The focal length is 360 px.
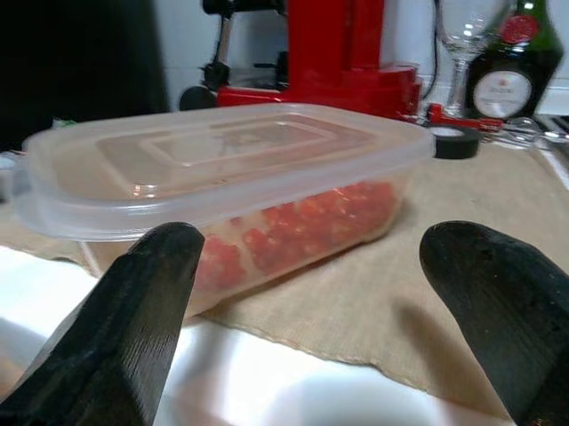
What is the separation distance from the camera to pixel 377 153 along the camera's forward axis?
0.165 m

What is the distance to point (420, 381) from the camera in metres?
0.122

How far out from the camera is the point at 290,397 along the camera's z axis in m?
0.119

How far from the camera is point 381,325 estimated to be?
14.4 centimetres

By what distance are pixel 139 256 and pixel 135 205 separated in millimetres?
43

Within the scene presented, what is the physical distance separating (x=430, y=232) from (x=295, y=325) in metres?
0.069

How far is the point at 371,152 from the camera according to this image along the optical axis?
166 mm

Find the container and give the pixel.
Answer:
(241, 169)

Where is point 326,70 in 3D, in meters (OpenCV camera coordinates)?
(0.047, -0.159, 0.411)

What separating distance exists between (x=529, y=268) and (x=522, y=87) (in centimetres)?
44.8

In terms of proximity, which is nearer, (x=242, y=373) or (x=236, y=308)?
(x=242, y=373)

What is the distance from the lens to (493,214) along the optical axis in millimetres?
234

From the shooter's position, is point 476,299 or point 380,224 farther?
point 380,224

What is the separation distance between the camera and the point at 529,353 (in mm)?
65

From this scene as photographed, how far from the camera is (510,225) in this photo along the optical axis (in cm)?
22.0

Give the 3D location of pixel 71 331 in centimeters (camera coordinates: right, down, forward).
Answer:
(-3.4, 2.0, 5.7)

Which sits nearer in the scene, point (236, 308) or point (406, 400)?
point (406, 400)

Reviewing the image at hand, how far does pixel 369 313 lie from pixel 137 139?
0.543ft
